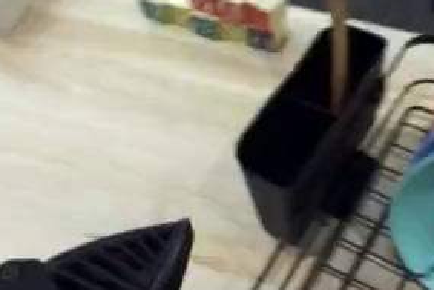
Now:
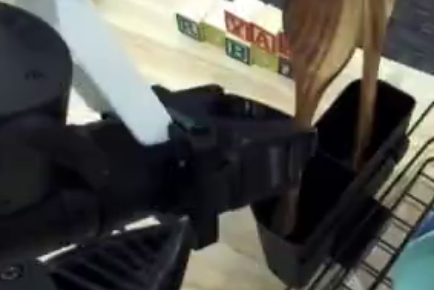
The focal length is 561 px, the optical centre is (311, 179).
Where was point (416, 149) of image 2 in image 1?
[394, 99]
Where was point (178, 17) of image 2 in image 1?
[142, 2]
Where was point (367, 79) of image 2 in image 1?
[336, 21]
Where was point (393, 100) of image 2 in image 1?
[365, 44]
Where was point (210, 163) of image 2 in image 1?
moved
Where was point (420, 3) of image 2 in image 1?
out of view
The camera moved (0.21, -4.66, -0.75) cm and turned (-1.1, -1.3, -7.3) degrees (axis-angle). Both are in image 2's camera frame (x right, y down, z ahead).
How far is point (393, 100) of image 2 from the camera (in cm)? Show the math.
In image 1: (365, 44)
Lens distortion: small
Corrected for the turn = (365, 44) rotated by (1.1, 1.3, 7.3) degrees = (396, 41)
Disparity in y = 41 - 100 = -59 px
Pixels from centre = 41 - 179 = -138 px
Depth = (focal length × move down - pixels from centre × move ahead) / disparity = (561 × (-4.66) - (-138) × (-0.75)) / (-59) = (-2614.26 - 103.5) / (-59) = -2717.76 / (-59) = 46.1 cm
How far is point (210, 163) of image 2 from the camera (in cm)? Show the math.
In image 1: it moved, so can't triangulate
Depth by eye ≈ 28.3 cm
